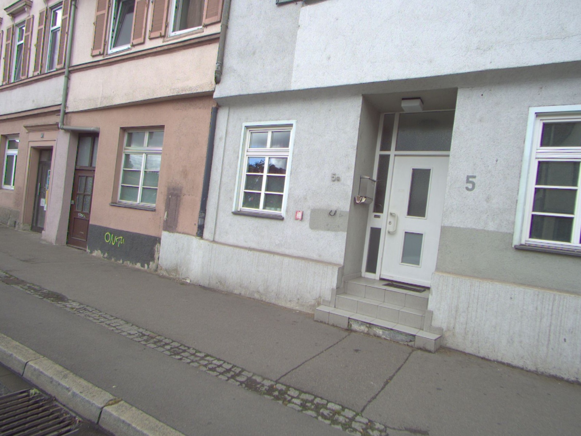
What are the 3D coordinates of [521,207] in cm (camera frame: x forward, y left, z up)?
(450, -288, 12)

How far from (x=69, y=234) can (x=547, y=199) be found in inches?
424

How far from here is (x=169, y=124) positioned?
309 inches

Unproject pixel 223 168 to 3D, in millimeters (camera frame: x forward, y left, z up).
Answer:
(7082, 1324, 933)

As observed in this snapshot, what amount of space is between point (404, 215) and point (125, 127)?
6.72 m

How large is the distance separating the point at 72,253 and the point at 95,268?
1.94 metres

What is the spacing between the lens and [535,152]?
453 centimetres

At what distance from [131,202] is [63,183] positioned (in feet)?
8.90

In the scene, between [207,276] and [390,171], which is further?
[207,276]

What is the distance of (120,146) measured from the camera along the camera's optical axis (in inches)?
344

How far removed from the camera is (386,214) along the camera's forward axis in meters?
7.56

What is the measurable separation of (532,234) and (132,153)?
817 cm

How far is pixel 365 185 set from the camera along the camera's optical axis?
5856mm

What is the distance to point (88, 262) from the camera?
26.2 feet

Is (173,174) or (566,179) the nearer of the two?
(566,179)

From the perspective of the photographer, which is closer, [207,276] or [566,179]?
[566,179]

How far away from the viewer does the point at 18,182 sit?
1138cm

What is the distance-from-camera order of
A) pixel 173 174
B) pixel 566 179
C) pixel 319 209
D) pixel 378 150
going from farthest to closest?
pixel 173 174 → pixel 378 150 → pixel 319 209 → pixel 566 179

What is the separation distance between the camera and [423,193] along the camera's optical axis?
23.9 feet

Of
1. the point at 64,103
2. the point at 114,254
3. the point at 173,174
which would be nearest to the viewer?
the point at 173,174

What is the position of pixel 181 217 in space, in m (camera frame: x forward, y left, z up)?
(7.47, 2.28, 0.01)

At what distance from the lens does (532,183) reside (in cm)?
451

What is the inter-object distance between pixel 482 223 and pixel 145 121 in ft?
23.5
